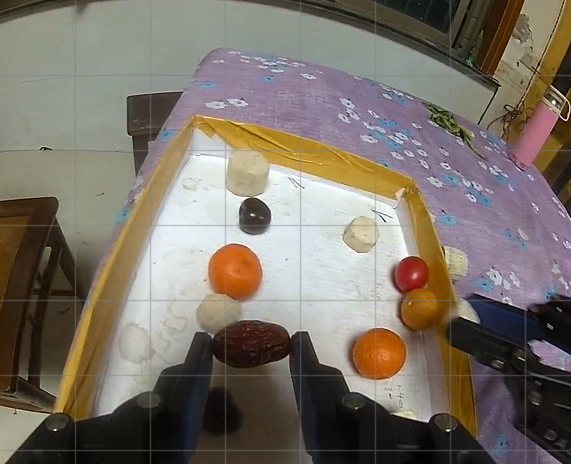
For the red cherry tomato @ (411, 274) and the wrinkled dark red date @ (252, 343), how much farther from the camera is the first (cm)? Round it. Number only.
12
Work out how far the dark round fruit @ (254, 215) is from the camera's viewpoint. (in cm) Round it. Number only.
23
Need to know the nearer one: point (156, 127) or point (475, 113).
point (156, 127)
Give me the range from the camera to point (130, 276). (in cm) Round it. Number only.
17
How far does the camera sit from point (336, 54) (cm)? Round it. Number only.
113
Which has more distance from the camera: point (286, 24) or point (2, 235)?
point (286, 24)
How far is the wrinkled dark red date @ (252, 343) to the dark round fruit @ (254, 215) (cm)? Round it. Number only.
13
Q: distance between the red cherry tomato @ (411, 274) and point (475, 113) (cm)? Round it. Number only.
154
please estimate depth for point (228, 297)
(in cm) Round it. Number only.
18
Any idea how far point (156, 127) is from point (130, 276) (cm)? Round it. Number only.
75
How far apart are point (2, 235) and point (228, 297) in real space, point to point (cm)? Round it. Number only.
61
